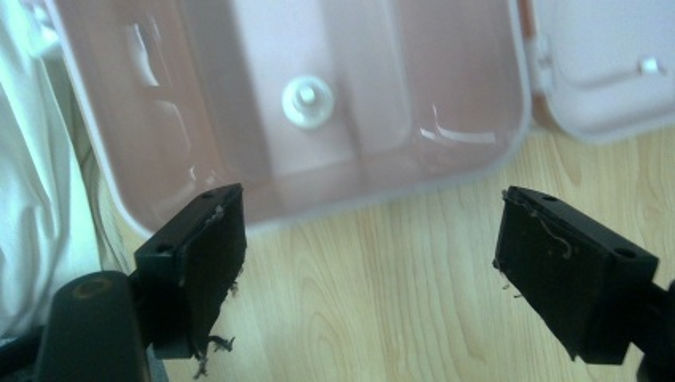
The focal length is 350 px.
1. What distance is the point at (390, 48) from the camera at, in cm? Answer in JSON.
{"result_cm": 24.2}
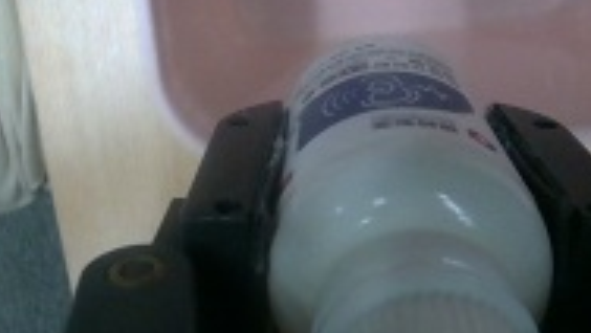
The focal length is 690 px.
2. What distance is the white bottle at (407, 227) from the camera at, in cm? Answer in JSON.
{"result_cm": 7.1}
